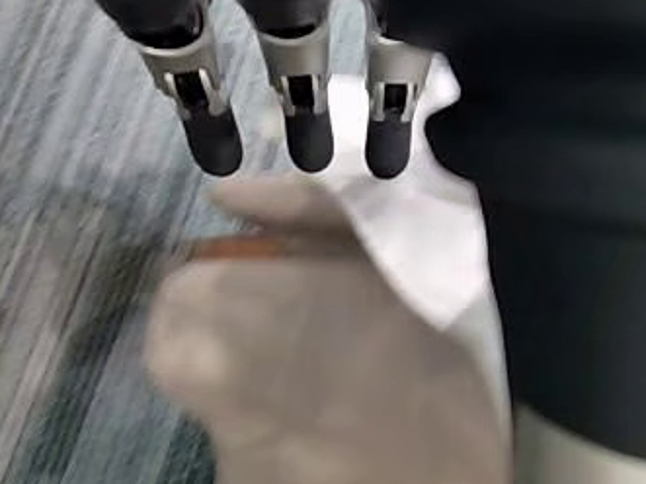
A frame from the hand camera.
**Question:** Where along the depth axis is the point at (x=539, y=299), counting from the camera (m)? Answer in JSON.
**Answer:** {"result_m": 0.072}

**Question:** Please give distance of the point at (x=404, y=69) from the point at (x=500, y=14). (Unit: m) Answer in JSON.
**Answer:** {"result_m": 0.085}

**Question:** Distance of the point at (x=315, y=86) from the lens (m)? Answer in JSON.
**Answer:** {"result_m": 0.159}

